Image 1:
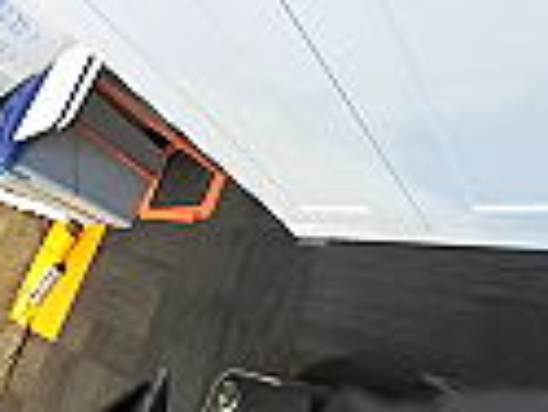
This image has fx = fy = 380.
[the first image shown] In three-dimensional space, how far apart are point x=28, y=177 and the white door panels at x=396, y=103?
1.32 m
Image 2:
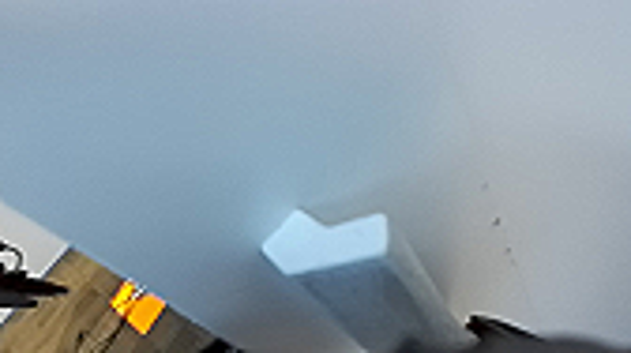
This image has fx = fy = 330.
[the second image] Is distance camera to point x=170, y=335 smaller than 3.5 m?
yep
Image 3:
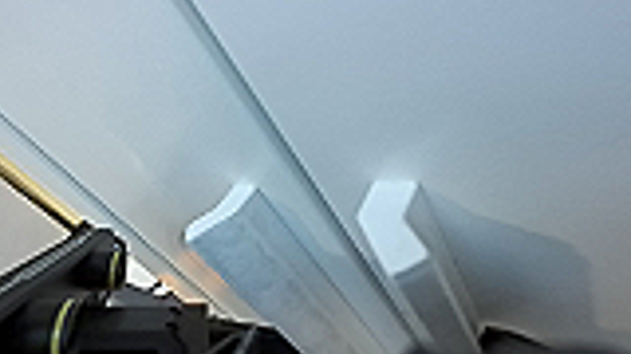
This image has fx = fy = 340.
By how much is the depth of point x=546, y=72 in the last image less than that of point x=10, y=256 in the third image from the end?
2.13 m
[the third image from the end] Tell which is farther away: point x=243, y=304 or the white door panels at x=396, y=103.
point x=243, y=304
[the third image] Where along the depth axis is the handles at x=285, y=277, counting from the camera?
0.15 m
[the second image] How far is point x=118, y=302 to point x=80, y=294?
0.55 m
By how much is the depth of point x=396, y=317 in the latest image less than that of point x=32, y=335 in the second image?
2.12 m
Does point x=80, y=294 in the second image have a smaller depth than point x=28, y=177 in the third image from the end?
nope
